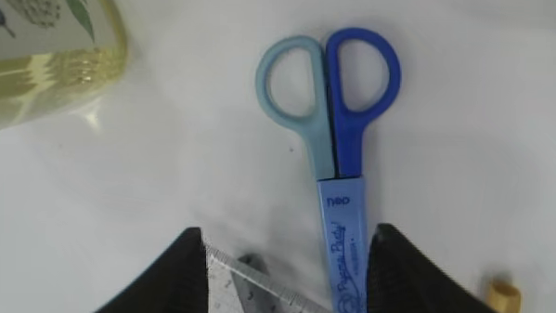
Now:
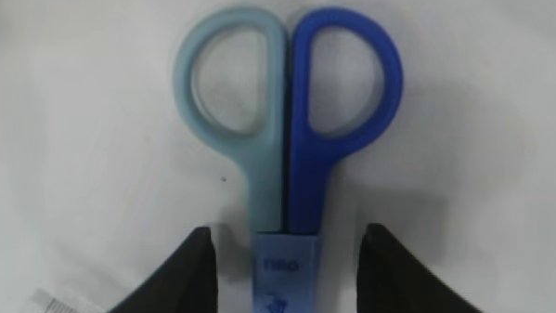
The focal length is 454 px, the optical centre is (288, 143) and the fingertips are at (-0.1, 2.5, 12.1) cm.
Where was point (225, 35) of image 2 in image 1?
[284, 55]
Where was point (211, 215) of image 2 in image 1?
[285, 175]
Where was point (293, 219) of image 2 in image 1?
[342, 168]
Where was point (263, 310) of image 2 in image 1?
[330, 235]
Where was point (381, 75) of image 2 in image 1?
[386, 67]
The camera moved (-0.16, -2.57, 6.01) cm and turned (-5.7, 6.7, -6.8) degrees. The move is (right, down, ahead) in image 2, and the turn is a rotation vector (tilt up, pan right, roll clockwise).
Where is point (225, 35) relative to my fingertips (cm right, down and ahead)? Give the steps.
Match in image 1: (284, 55)
Lens distortion: small
Corrected for the turn = (284, 55) rotated by (5.7, -6.7, 6.8) degrees = (243, 3)
Parallax in y = 3 - 35 = -32 px
Pixels from centre = 3 - 143 = -140 px
Depth = (focal length × move down - pixels from centre × move ahead) / parallax = (454 × (-2.57) - (-140) × 6.01) / (-32) = (-1166.78 - (-841.4)) / (-32) = -325.38 / (-32) = 10.2 cm
Right of the camera = (x - centre x) × depth / focal length = (225 - 288) × 10.2 / 454 = -1.4 cm
Down from the camera = (y - centre y) × depth / focal length = (35 - 143) × 10.2 / 454 = -2.4 cm
From the fingertips = (right, down, depth) - fingertips = (-1.4, -2.4, 10.2) - (-0.1, 2.5, 12.1) = (-1.3, -4.9, -1.9) cm
If I closed now, would that point be between the fingertips? no
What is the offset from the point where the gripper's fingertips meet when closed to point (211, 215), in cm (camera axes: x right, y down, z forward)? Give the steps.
Match in image 1: (285, 175)
Lens distortion: small
Corrected for the turn = (285, 175) rotated by (5.7, -6.7, 6.8) degrees = (231, 126)
Parallax in y = 126 - 215 = -89 px
Pixels from centre = 126 - 143 = -17 px
Depth = (focal length × move down - pixels from centre × move ahead) / parallax = (454 × (-2.57) - (-17) × 6.01) / (-89) = (-1166.78 - (-102.17)) / (-89) = -1064.61 / (-89) = 12.0 cm
Right of the camera = (x - centre x) × depth / focal length = (211 - 288) × 12.0 / 454 = -2.0 cm
Down from the camera = (y - centre y) × depth / focal length = (215 - 143) × 12.0 / 454 = 1.9 cm
From the fingertips = (right, down, depth) - fingertips = (-2.0, 1.9, 12.0) - (-0.1, 2.5, 12.1) = (-1.9, -0.6, -0.1) cm
If I closed now, would that point be between the fingertips? yes
